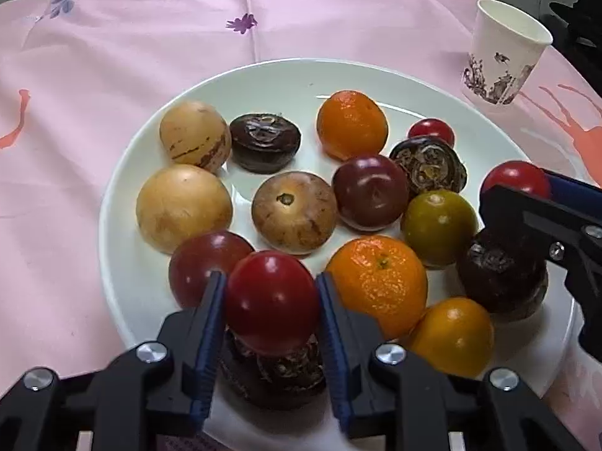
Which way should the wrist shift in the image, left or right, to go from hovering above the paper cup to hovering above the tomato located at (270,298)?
left
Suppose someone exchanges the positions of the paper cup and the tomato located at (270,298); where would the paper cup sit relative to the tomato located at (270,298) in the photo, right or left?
left
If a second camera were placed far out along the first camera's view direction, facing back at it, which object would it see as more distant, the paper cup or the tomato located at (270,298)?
the tomato
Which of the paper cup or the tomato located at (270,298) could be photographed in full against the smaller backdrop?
the tomato
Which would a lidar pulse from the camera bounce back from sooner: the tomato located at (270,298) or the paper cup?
the tomato
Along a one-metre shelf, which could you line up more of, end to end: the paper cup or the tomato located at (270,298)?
the tomato
